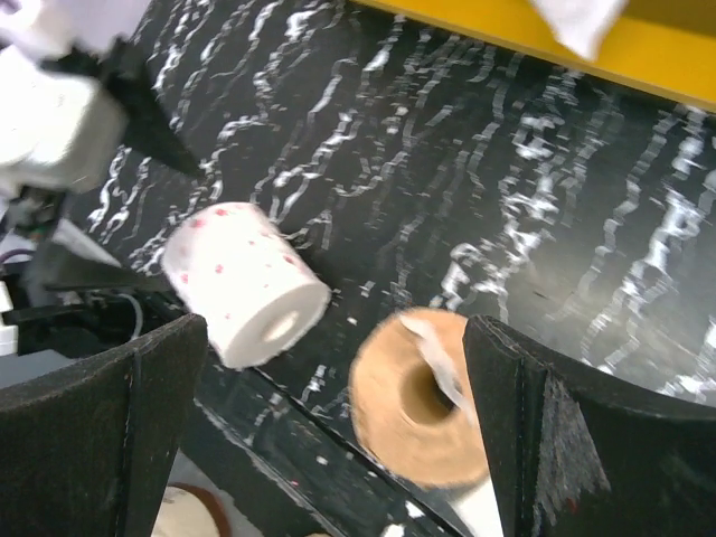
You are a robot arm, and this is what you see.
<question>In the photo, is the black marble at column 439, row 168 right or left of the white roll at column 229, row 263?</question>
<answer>right</answer>
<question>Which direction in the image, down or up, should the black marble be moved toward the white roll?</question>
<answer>down</answer>
